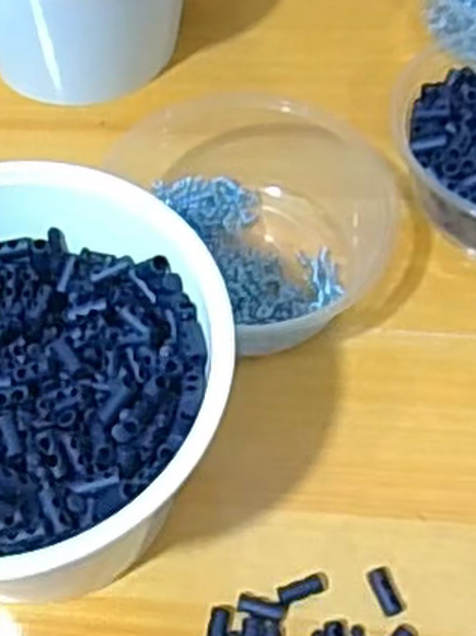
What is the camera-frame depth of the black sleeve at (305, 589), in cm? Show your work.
Opposite edges: (277, 599), (327, 580)
Physical span parallel to the image plane ≈ 2.2 cm
Span in the image = √((327 − 277)² + (599 − 580)²) = 53 px
Focal length ≈ 940 px
Distance from the camera = focal length × physical span / span in the image = 940 × 2.2 / 53 = 39.0 cm
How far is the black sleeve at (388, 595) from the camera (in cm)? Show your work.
Opposite edges: (374, 568), (397, 616)
Physical span parallel to the image plane ≈ 2.2 cm
Span in the image = √((397 − 374)² + (616 − 568)²) = 53 px
Distance from the camera = focal length × physical span / span in the image = 940 × 2.2 / 53 = 39.0 cm
